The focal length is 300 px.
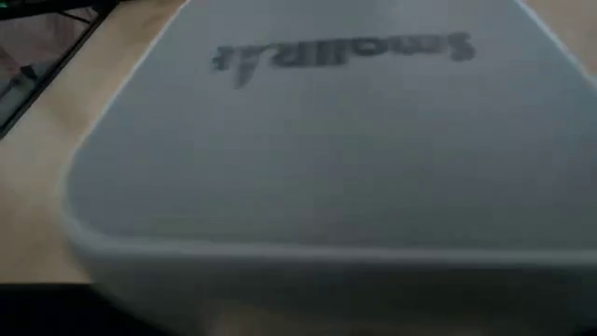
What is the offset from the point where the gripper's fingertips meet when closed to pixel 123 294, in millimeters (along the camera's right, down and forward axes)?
(-36, 0, -66)

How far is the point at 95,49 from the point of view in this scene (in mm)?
394

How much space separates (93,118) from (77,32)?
241 millimetres

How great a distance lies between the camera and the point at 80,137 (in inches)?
11.01

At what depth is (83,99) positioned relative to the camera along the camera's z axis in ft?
1.051

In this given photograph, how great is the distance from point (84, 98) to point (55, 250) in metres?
0.187

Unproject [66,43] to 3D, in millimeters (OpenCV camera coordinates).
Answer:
(-326, -176, 416)

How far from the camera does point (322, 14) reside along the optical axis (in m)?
0.067

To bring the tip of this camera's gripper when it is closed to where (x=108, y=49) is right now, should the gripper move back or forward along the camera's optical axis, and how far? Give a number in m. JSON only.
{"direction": "forward", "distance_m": 0.283}

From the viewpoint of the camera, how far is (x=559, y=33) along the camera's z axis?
0.917 feet

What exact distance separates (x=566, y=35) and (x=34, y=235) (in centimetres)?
46.8

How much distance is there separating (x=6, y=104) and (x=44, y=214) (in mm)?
196

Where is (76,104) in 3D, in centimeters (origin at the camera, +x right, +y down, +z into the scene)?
(-23.6, -6.9, 31.5)

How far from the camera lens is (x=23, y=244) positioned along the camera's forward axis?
20.9cm

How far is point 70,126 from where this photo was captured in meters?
0.291

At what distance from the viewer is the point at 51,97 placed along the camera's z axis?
0.329m

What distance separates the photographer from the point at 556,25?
0.289m

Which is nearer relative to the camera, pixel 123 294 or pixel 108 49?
pixel 123 294

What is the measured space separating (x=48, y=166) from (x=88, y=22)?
1.035ft

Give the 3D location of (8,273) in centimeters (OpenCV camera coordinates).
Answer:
(-19.1, 6.7, 19.6)

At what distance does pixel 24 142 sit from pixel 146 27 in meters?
0.227
